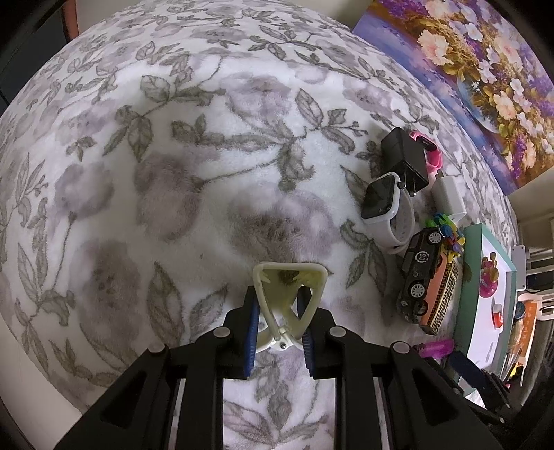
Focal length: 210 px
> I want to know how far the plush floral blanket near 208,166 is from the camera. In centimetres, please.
It's roughly 13.2 cm from the lens.
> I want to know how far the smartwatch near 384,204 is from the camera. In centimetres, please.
It's roughly 13.4 cm from the lens.
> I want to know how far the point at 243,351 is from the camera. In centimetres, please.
It's roughly 7.2 cm from the lens.
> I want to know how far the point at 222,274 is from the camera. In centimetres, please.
It's roughly 12.2 cm from the lens.
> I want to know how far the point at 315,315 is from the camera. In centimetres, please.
It's roughly 9.1 cm from the lens.
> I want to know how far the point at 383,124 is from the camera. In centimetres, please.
It's roughly 19.0 cm from the lens.
